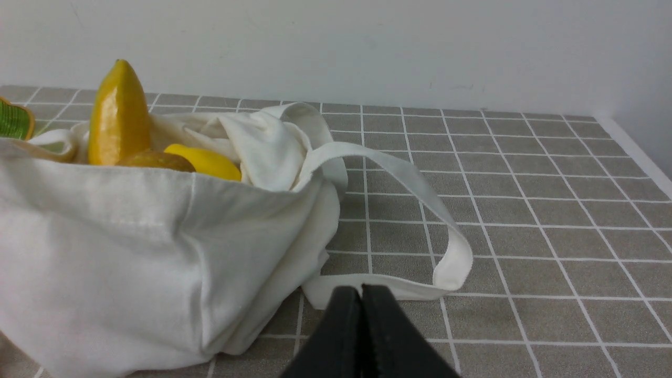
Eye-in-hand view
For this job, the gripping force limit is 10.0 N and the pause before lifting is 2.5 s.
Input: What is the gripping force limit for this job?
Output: The gripping force limit is 10.0 N.
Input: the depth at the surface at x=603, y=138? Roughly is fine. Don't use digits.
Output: fifty-five centimetres
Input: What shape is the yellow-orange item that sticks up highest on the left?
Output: It is elongated and narrows to a rounded tip at the top.
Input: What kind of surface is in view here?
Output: Dark grey tiles with light grout lines
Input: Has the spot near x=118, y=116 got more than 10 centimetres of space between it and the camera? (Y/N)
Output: Y
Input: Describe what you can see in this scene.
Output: A white cloth bag sits on the left with several yellow and brownish items showing at its opening, and a pale strap loops out to the right. It rests on a dark tiled surface with light grid lines, in front of a plain pale wall. The dark tips of a gripper are visible at the bottom of the view.
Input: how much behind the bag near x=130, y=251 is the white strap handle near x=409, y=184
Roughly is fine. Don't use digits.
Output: six centimetres
